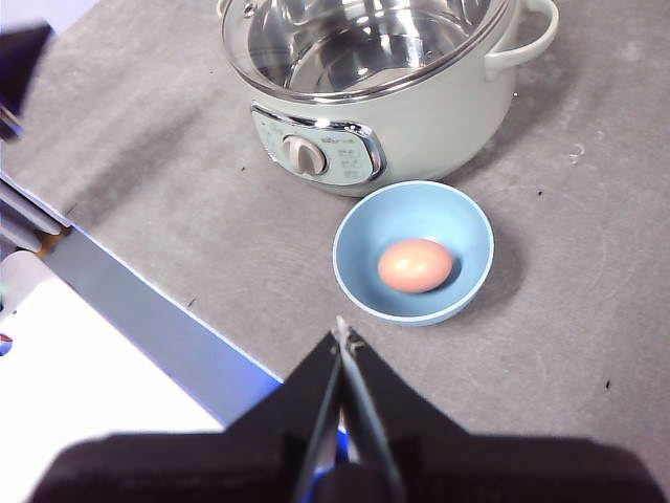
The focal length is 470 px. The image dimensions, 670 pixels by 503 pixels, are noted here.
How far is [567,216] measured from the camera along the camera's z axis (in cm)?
39.4

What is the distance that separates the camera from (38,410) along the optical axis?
0.430 metres

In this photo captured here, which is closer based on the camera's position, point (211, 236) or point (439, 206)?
point (439, 206)

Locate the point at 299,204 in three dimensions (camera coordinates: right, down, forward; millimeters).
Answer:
(-43, -45, 471)

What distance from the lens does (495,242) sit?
40.0cm

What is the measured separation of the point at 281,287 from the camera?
429 millimetres

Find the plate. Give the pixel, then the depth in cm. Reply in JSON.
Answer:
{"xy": [355, 225], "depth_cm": 38.2}

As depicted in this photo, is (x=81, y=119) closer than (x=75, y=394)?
No

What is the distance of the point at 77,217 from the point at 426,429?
1.839 ft

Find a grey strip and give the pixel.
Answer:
[136,304]

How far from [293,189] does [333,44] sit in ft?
0.496

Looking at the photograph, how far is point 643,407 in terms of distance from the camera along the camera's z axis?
0.314 meters

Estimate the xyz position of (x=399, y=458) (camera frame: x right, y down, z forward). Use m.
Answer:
(0.008, 0.030, 0.068)

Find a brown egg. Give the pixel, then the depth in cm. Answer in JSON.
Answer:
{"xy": [416, 265], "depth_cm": 36.5}

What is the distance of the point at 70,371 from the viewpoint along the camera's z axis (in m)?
0.443

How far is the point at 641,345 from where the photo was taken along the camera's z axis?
332mm

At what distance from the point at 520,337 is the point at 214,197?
0.332 metres

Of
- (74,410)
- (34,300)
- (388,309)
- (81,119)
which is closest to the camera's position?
(388,309)

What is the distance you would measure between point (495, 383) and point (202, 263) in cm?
28.9

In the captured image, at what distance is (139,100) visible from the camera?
0.620 metres
